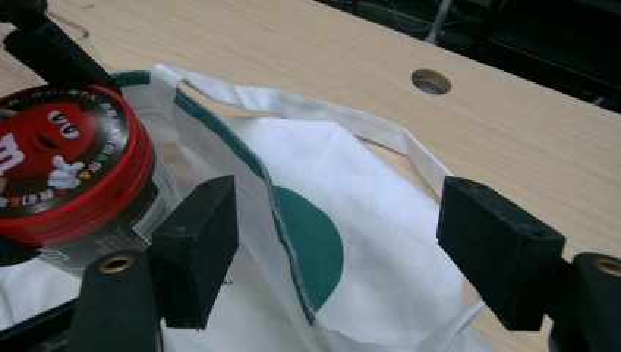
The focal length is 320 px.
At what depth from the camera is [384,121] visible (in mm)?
310

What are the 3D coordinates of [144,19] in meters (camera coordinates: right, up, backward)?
(-0.219, 0.206, -0.418)

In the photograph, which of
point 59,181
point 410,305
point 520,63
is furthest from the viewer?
point 520,63

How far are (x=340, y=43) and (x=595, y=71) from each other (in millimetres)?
888

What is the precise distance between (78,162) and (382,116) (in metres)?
0.29

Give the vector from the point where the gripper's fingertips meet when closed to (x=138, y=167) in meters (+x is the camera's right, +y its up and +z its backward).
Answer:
(-0.073, 0.009, -0.006)

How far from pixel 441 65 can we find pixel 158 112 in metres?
0.35

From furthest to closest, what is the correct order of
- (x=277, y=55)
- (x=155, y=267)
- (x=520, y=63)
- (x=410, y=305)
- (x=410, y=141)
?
(x=520, y=63)
(x=277, y=55)
(x=410, y=141)
(x=410, y=305)
(x=155, y=267)

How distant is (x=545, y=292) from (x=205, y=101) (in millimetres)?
326

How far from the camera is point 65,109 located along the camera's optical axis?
120 mm

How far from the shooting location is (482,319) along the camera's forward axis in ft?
0.74

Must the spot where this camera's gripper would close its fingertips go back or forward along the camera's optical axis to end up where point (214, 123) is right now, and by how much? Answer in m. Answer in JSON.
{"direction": "forward", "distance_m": 0.063}

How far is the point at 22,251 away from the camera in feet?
0.35

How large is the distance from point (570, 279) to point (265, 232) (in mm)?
146

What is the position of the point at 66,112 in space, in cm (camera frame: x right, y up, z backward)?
(-9.2, 2.4, -11.9)

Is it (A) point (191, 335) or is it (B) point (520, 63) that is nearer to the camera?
(A) point (191, 335)

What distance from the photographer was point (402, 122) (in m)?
0.34

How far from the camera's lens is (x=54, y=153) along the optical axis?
0.11 m

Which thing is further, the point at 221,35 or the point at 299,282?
the point at 221,35

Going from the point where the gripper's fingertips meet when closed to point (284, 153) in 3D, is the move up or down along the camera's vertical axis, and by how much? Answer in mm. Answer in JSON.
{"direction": "up", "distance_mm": 23}

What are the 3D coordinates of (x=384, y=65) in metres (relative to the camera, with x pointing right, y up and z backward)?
(0.094, 0.140, -0.403)

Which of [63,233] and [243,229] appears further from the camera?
[243,229]

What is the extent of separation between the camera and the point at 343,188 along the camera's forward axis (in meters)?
0.22

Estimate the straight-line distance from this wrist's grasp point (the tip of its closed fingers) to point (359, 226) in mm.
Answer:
100

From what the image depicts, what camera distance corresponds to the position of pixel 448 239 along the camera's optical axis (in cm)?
9.5

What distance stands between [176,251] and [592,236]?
34.8cm

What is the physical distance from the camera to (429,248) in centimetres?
19.1
